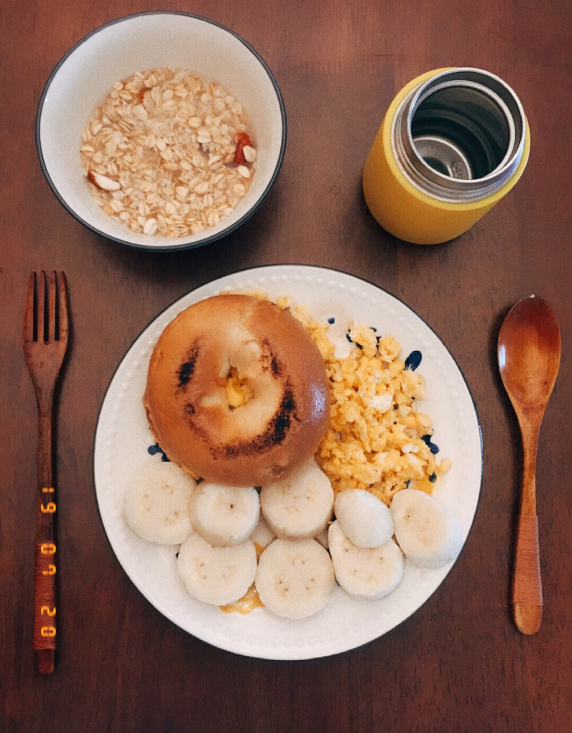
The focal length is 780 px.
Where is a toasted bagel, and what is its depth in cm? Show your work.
Position in the image: (255, 375)
Edges: (199, 302), (274, 479)
Span in pixels = sqrt((274 - 199)**2 + (479 - 302)**2) = 192 px
Physical span ~ 9.4 cm
Depth = focal length * physical span / span in pixels = 780 * 9.4 / 192 = 38.2 cm
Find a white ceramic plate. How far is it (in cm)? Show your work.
Position in the image: (340, 608)
Edges: (167, 617), (416, 315)
Span in pixels = sqrt((416 - 167)**2 + (617 - 315)**2) = 391 px
Physical span ~ 20.3 cm
Depth = focal length * physical span / span in pixels = 780 * 20.3 / 391 = 40.5 cm
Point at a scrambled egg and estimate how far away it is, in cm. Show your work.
Position in the image: (367, 413)
Edges: (288, 297), (429, 493)
Span in pixels = sqrt((429 - 288)**2 + (493 - 297)**2) = 241 px
Physical span ~ 12.8 cm
Depth = focal length * physical span / span in pixels = 780 * 12.8 / 241 = 41.4 cm
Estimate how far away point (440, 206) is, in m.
0.371
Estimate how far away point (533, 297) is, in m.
0.429
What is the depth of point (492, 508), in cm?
42.6
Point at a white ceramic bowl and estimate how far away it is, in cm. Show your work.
Position in the image: (142, 56)
Edges: (36, 135), (275, 82)
Span in pixels = sqrt((275 - 36)**2 + (135 - 82)**2) = 245 px
Physical span ~ 12.3 cm
Depth = focal length * physical span / span in pixels = 780 * 12.3 / 245 = 39.2 cm
